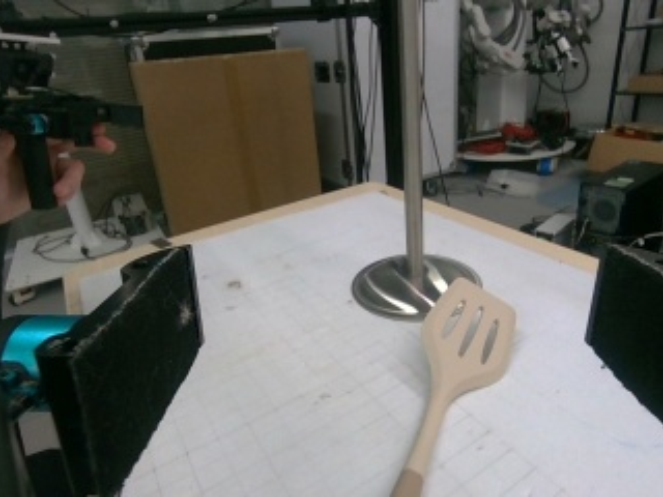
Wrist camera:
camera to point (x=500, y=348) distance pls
37.9 centimetres
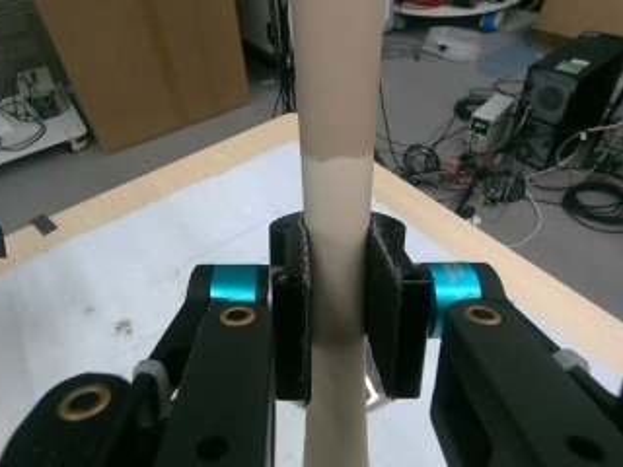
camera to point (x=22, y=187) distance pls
172.4 centimetres
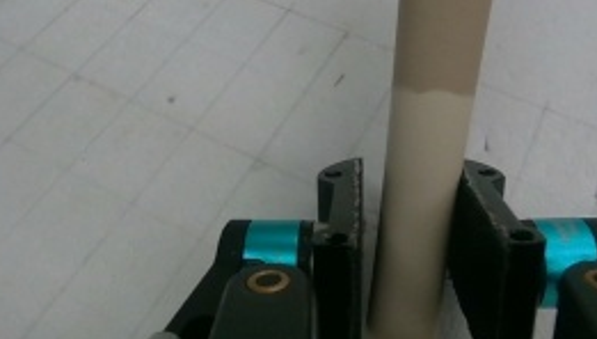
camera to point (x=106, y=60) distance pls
14.4 centimetres
